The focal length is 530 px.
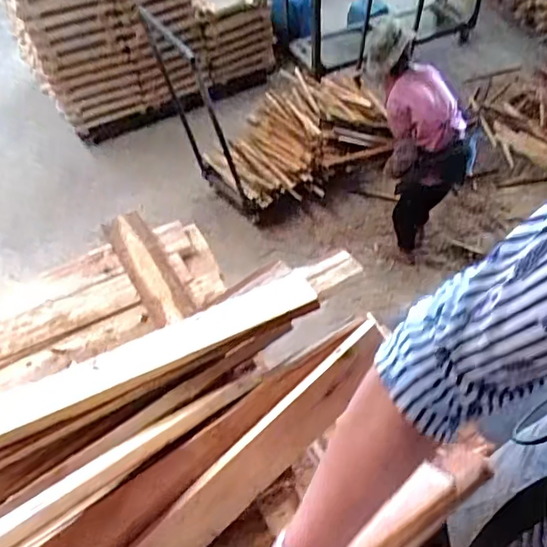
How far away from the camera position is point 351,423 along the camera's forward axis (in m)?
0.385

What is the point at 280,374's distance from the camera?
0.621m

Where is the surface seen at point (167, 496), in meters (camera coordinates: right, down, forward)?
(-0.115, 0.243, 0.553)

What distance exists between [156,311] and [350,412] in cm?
45.3

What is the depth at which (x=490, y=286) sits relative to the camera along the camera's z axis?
313mm

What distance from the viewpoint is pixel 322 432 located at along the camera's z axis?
585 millimetres

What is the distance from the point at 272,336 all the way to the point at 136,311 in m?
0.275

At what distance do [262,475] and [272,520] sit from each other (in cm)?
5.3

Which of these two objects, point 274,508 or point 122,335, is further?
point 122,335

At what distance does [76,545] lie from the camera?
20.49 inches

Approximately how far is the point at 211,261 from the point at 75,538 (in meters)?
0.467

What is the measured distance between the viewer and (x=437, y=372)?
0.342 metres

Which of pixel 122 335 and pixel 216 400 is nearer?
pixel 216 400

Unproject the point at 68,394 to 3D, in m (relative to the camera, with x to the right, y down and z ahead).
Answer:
(-0.224, 0.141, 0.606)

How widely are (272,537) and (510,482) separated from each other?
0.918 ft

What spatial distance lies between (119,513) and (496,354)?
1.415 feet

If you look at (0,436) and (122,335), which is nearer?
(0,436)

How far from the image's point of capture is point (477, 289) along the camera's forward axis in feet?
1.043

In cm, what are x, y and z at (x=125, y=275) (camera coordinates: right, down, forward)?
(-21.4, 1.6, 84.3)

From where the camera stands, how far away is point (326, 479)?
1.224 ft

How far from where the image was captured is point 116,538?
20.93 inches
